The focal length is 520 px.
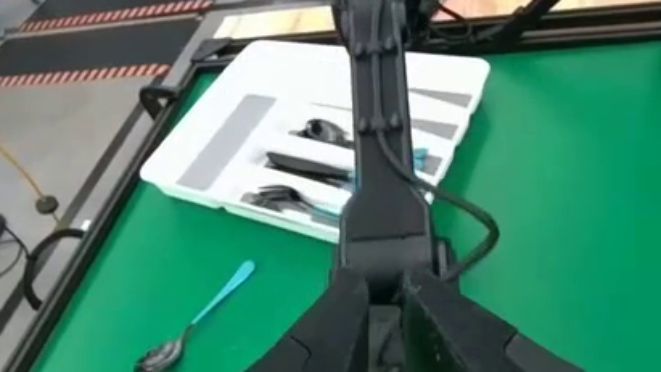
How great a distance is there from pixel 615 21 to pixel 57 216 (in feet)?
6.808

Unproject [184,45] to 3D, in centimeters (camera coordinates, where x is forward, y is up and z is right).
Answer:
(276.2, 73.4, -77.1)

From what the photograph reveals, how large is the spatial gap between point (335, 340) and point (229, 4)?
3.095m

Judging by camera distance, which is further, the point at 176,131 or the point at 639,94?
the point at 176,131

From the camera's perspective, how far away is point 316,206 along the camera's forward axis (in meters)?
0.622

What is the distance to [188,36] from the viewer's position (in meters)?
2.817

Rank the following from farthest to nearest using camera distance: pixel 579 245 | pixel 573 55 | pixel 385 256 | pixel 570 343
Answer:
pixel 573 55 → pixel 579 245 → pixel 570 343 → pixel 385 256

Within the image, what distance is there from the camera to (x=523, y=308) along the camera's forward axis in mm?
487

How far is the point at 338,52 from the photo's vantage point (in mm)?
758

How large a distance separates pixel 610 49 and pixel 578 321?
404mm

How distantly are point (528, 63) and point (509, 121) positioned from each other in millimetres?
116

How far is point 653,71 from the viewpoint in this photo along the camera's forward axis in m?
0.645

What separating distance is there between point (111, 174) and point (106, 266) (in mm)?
1670

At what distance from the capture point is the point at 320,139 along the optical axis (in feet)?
2.260

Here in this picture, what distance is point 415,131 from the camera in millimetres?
665

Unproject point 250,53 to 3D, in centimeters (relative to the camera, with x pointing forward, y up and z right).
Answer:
(81.2, 20.3, -12.4)

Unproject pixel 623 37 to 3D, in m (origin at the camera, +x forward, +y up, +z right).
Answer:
(0.689, 0.195, 0.386)

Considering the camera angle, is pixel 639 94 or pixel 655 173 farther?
pixel 639 94

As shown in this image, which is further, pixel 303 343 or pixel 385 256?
pixel 385 256

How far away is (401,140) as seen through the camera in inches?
14.34

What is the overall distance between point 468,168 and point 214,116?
1.241ft

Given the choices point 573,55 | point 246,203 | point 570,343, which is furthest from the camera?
point 573,55

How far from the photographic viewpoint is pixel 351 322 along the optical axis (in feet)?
0.253
